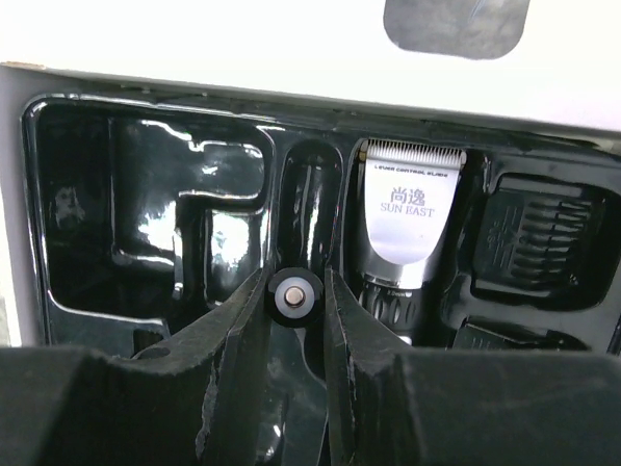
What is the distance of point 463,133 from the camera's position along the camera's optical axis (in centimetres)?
14.8

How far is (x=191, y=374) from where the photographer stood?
0.189 ft

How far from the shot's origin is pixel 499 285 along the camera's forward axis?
16.6 centimetres

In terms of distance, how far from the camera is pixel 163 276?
220 millimetres

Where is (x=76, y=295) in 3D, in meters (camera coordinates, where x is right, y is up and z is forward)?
(-0.113, -0.030, 0.197)

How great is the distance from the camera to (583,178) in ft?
0.477

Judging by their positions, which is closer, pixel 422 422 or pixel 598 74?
pixel 422 422

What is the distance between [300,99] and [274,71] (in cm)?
1.3

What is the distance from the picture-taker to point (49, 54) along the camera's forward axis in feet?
0.487

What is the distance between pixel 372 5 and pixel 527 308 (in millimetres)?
130

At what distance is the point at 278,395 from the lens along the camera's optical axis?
194 mm

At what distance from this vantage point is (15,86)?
0.521 feet

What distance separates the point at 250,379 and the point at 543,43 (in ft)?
0.443

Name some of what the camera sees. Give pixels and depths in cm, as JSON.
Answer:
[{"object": "clipper", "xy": [408, 225], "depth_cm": 16.8}, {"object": "black moulded tray", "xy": [34, 190], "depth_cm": 17.4}]

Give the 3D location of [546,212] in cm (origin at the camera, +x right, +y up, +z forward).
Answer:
(9.0, 0.8, 15.5)

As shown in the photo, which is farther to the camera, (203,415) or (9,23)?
(9,23)

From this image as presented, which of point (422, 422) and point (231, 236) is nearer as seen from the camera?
point (422, 422)

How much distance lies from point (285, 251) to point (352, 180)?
0.041 m
